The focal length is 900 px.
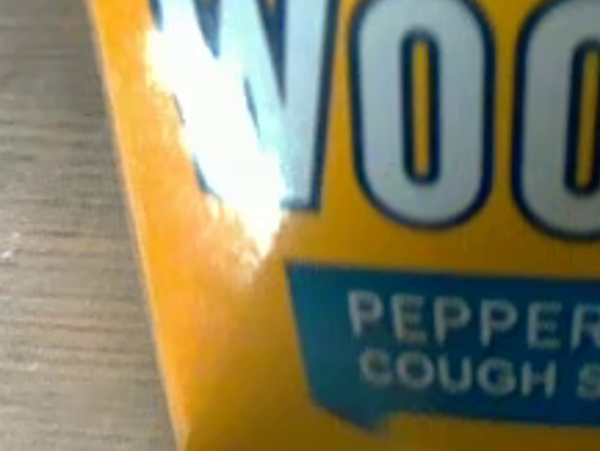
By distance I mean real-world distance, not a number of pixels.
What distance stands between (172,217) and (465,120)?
21mm

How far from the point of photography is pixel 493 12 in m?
0.045

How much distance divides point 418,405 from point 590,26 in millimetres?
28

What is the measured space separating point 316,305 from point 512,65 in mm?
21

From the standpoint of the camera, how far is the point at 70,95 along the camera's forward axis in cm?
10.5

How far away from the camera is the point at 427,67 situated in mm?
48

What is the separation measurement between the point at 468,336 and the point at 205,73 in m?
0.023

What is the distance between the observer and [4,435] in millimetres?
137

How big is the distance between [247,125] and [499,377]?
0.074ft

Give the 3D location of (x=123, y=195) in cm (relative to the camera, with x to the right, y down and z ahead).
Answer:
(-2.0, -0.4, 11.1)

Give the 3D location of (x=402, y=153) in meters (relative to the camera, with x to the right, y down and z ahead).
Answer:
(0.006, -0.004, 0.051)

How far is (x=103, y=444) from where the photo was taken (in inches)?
5.31

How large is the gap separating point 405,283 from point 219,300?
1.3cm

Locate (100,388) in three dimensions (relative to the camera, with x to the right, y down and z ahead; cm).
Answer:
(-2.5, 2.1, 12.9)

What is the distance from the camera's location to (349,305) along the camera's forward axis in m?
0.058

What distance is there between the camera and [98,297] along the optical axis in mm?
120

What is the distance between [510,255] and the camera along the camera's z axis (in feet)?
0.174

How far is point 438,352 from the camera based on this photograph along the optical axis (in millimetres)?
58
